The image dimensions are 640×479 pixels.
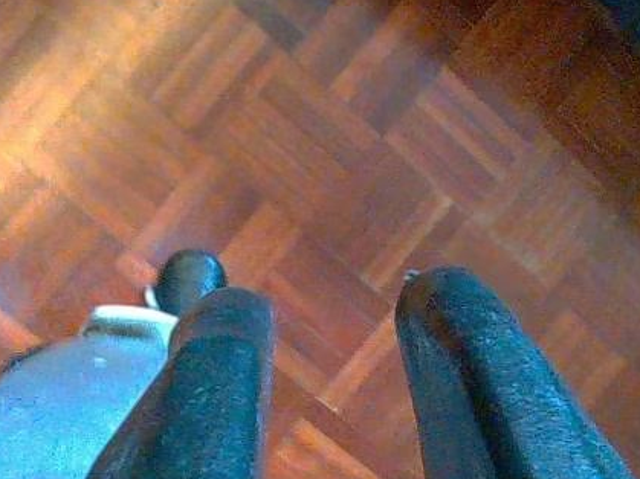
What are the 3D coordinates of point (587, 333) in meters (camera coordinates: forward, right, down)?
(0.713, 0.314, 0.111)

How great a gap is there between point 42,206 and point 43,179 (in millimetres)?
28

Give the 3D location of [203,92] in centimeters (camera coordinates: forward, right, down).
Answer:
(64.2, -12.2, -15.2)

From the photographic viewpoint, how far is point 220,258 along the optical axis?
2.154ft

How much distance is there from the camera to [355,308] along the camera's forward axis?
2.214 feet

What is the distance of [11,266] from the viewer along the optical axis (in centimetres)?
63.0

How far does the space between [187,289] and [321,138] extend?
0.214 metres

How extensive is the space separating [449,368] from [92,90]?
0.634 meters

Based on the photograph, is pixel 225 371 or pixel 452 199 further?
pixel 452 199

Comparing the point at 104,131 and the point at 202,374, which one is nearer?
the point at 202,374

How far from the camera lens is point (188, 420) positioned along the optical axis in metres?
0.060

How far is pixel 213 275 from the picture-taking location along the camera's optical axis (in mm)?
628

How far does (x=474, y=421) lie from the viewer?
0.213ft

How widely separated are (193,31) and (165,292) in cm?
27.1

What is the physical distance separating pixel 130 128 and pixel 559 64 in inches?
18.69

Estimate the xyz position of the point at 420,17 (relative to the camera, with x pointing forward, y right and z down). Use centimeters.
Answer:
(66.9, 10.7, -23.9)

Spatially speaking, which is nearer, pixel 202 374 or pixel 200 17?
pixel 202 374

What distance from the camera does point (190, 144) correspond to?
25.34 inches

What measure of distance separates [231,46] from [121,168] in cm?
17.1

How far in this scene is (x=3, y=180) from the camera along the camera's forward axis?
0.625 m

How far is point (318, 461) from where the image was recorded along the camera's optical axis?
26.40 inches
